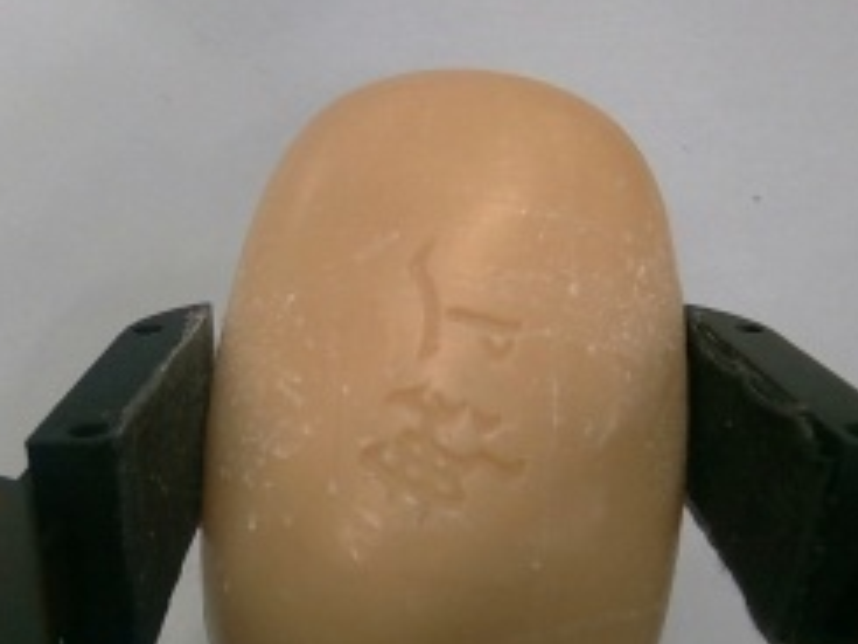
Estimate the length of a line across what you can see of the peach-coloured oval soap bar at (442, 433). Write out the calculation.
Actual size ≈ 5.7 cm
Opposite edges: (212, 424), (681, 444)
Size in the image = √((681 − 212)² + (444 − 424)²) = 469 px
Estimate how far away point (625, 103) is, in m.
0.188
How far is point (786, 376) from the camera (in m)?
0.084
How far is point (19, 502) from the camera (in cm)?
7.2
